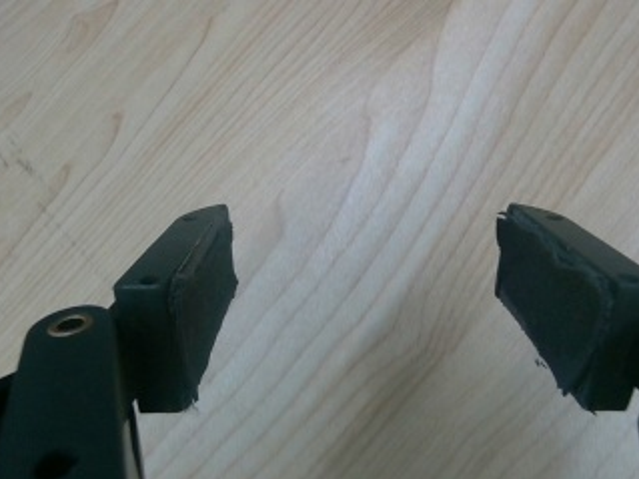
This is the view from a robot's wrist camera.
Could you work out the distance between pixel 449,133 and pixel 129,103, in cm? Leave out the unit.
14.9
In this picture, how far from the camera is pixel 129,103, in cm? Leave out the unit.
20.9
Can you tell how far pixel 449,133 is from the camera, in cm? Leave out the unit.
16.1
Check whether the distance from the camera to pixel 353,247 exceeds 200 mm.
no
